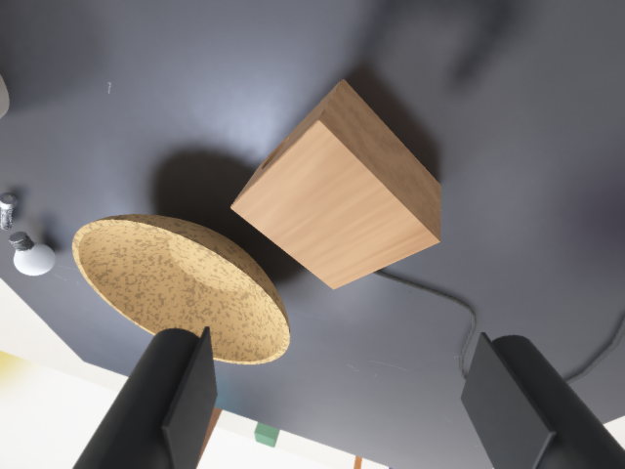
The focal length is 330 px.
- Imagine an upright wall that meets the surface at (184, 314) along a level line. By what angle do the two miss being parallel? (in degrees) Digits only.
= 46
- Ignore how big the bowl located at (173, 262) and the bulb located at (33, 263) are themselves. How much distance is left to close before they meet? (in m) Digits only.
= 0.10
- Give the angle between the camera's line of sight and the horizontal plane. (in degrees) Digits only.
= 43
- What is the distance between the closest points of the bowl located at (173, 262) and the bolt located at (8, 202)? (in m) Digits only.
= 0.10
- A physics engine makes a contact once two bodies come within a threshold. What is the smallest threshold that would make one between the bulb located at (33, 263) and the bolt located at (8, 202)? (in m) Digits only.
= 0.01
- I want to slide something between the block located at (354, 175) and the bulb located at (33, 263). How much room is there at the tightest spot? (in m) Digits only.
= 0.26
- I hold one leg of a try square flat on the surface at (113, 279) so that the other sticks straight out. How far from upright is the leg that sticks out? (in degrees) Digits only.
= 54
